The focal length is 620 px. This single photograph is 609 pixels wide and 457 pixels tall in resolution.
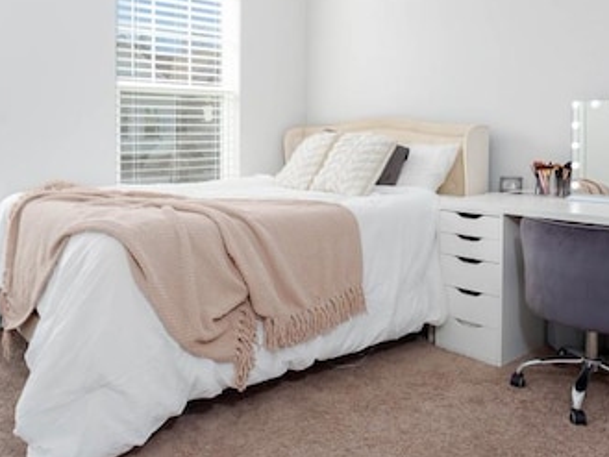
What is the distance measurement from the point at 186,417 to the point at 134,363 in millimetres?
421

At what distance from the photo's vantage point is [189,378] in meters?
2.15

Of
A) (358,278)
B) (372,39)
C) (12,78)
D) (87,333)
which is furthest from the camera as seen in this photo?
(372,39)

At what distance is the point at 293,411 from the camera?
235cm

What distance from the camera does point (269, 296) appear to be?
2.32 meters

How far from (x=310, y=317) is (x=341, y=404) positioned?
0.34 meters

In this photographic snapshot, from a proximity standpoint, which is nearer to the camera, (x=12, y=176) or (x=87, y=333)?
(x=87, y=333)

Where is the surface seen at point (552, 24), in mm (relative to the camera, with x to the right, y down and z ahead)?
(1283, -1055, 3120)

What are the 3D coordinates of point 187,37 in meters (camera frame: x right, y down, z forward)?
(-0.78, -1.27, 4.03)

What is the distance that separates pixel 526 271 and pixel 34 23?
2822 mm

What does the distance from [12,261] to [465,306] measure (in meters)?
2.04

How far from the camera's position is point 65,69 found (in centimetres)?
347

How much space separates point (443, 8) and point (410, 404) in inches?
92.5

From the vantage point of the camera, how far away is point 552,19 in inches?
123

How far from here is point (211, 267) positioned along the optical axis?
7.17 ft

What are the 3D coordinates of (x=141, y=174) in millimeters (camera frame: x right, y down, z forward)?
(-1036, -348, 3933)

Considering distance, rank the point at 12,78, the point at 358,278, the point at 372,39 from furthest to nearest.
the point at 372,39 > the point at 12,78 > the point at 358,278

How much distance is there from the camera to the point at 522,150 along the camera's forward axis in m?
3.33

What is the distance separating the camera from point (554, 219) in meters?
2.45

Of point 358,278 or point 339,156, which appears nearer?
point 358,278

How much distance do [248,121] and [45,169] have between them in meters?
1.44

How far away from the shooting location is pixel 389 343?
3128 mm

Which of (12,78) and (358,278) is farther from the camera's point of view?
(12,78)
